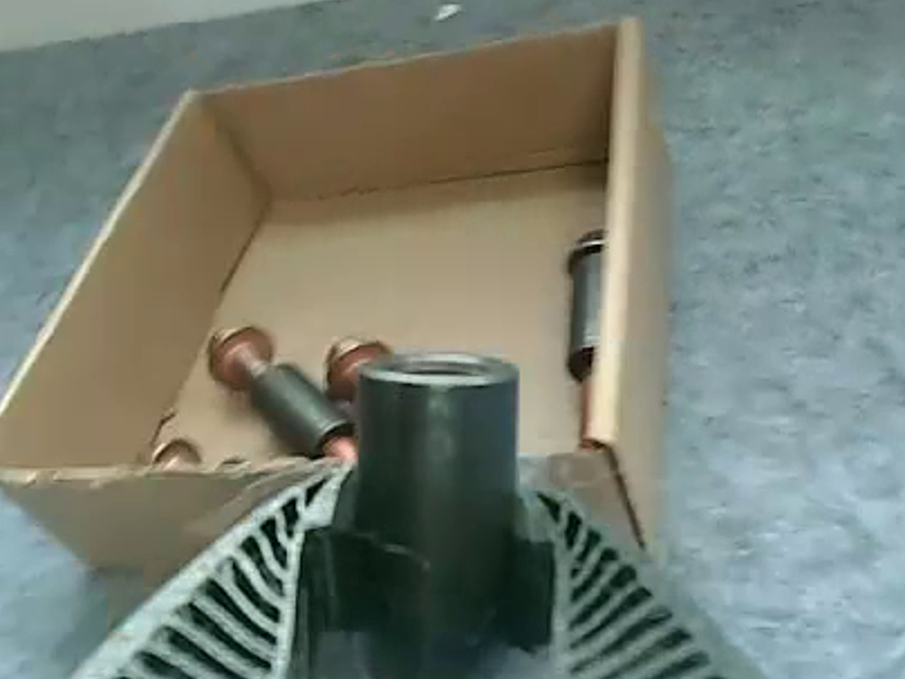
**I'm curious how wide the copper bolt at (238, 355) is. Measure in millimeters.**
18 mm

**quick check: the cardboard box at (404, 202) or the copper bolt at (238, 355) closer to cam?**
the copper bolt

